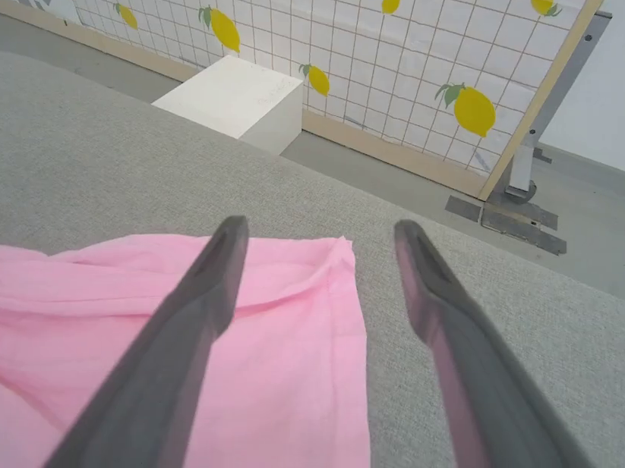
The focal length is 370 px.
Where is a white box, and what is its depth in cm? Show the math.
Position in the image: (235, 100)
Endpoints: (191, 77), (301, 122)
Apparent size = √((301 − 191)² + (122 − 77)²) = 119 px
Actual size ≈ 27.2 cm
Depth = focal length × actual size ÷ apparent size = 370 × 27.2 ÷ 119 = 84.6 cm
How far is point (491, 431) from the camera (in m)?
0.055
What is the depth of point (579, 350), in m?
0.241
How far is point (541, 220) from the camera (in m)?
0.774
